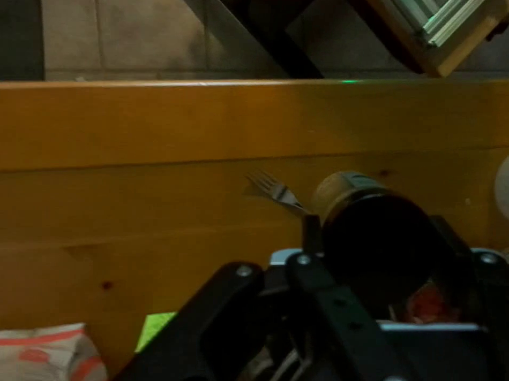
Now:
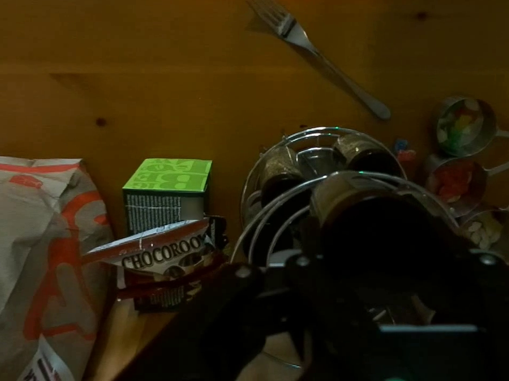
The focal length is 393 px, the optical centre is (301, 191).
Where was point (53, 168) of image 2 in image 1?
[56, 337]
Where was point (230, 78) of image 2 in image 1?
[228, 234]
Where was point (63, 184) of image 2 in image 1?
[69, 354]
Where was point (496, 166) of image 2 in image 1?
hidden
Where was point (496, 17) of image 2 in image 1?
[441, 169]
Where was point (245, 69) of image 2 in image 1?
[242, 226]
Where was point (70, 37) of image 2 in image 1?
[85, 213]
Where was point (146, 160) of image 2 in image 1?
[149, 316]
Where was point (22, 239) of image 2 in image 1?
out of view
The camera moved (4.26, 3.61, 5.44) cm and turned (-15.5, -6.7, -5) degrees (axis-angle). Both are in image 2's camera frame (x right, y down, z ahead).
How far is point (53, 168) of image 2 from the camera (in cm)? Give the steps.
Match in image 1: (56, 337)
Lens distortion: small
With the camera's turn undone = (56, 337) rotated by (15.5, 6.7, 5) degrees = (120, 202)
Shift in x = 120 − 53 = 67 px
Pixels from centre = 120 − 301 = -181 px
Depth = (focal length × move right − pixels from centre × move ahead) / shift = (393 × 4.26 − (-181) × 5.44) / 67 = (1674.18 − (-984.64)) / 67 = 2658.82 / 67 = 39.7 cm
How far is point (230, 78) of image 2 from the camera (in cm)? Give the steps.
Match in image 1: (228, 234)
Lens distortion: small
With the camera's turn undone = (228, 234) rotated by (15.5, 6.7, 5) degrees = (276, 123)
Shift in x = 276 − 230 = 46 px
Pixels from centre = 276 − 301 = -25 px
Depth = (focal length × move right − pixels from centre × move ahead) / shift = (393 × 4.26 − (-25) × 5.44) / 46 = (1674.18 − (-136)) / 46 = 1810.18 / 46 = 39.4 cm
